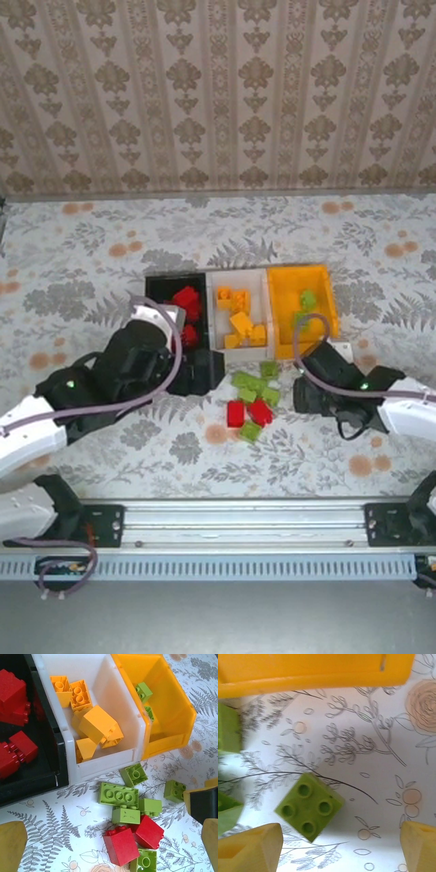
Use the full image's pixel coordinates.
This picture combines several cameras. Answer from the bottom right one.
(1) I need to center on the single green lego at pixel (310, 806). Shift left or right?
Solution: Left
(2) i need the depth for the single green lego at pixel (310, 806)
[inches] A rough figure will do.
Solution: 4 inches
